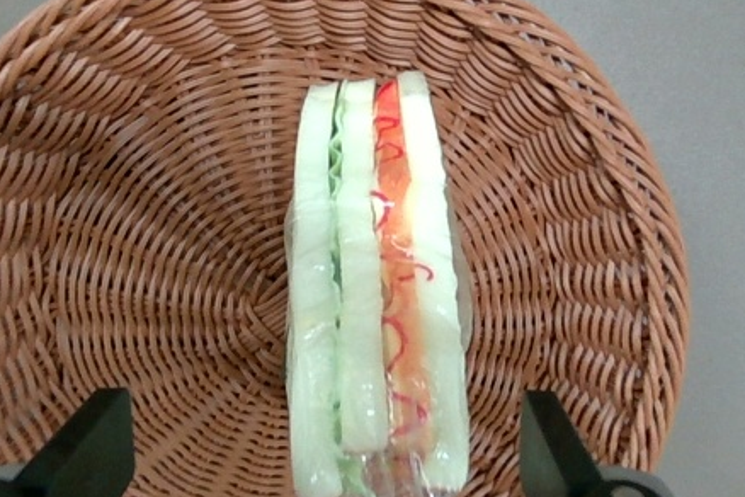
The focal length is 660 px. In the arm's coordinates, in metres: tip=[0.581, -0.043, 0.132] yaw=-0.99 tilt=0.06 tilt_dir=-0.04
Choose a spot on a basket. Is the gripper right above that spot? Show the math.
Basket: pixel (87, 235)
Going straight down, the gripper lands at: (333, 381)
Gap right in the image ≈ -0.105 m
Gap up in the image ≈ 0.021 m
Image right, in the arm's axes = (cos(yaw), sin(yaw)) = (cos(-0.99), sin(-0.99)) = (0.549, -0.836)
Image up, in the arm's axes = (-sin(yaw), cos(yaw)) = (0.836, 0.549)
Move = gap right × image right + gap up × image up = -0.105 × (0.549, -0.836) + 0.021 × (0.836, 0.549) = (-0.040, 0.099) m
New position = tip + move = (0.581, -0.043) + (-0.040, 0.099) = (0.541, 0.056) m
Distance to move = √((-0.040)² + 0.099²) = 0.107 m
Lined up (within 0.02 m)? 0.107 ≥ 0.02, so no
